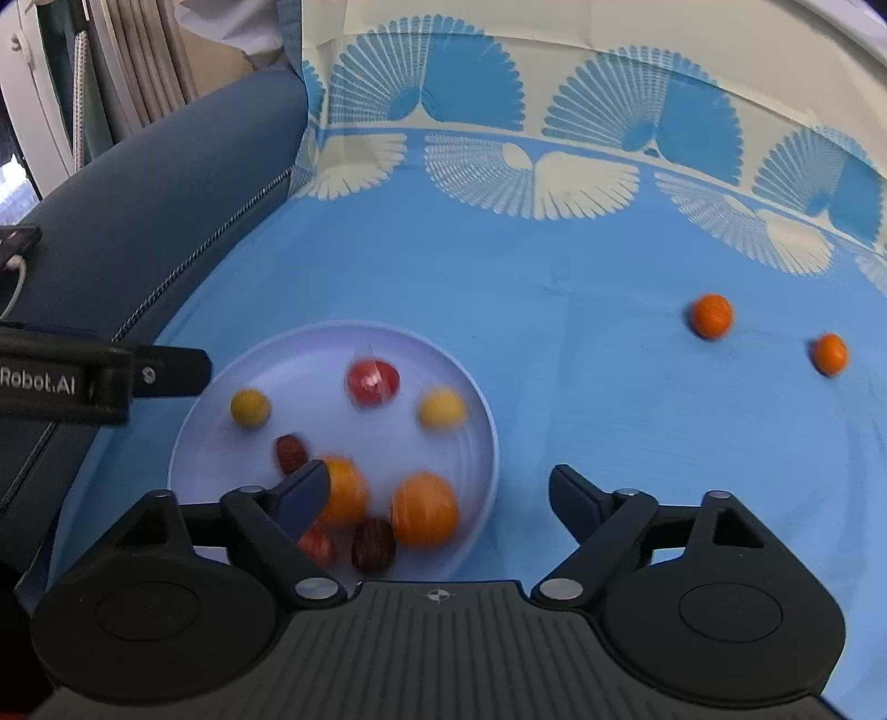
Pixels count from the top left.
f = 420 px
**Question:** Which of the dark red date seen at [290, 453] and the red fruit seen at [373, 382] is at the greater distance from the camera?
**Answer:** the red fruit

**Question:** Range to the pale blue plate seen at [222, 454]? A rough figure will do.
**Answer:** 24 cm

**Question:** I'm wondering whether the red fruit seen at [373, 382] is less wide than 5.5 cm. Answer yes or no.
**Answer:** yes

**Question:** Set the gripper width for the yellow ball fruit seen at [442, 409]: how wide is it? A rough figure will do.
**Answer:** 3 cm

